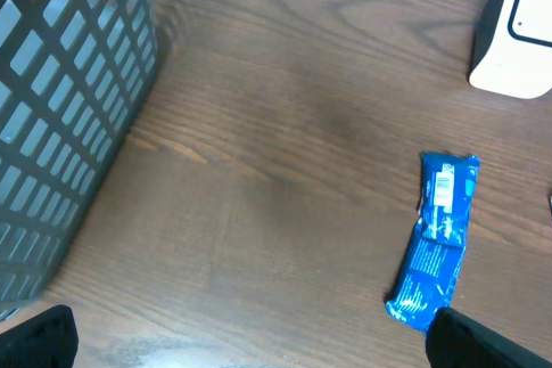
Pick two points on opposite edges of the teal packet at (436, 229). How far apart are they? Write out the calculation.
Real span: about 18.9 cm
Opposite edges: (413, 327), (455, 156)
Span in the image = sqrt((455 - 413)^2 + (327 - 156)^2) = 176 px
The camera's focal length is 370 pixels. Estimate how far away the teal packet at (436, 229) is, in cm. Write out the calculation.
Depth = focal length * real span / span in the image = 370 * 18.9 / 176 = 39.7 cm
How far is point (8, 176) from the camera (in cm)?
24.2
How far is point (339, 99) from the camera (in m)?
0.446
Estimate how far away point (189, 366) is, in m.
0.366
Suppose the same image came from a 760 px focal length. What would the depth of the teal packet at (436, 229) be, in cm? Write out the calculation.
Depth = focal length * real span / span in the image = 760 * 18.9 / 176 = 81.6 cm
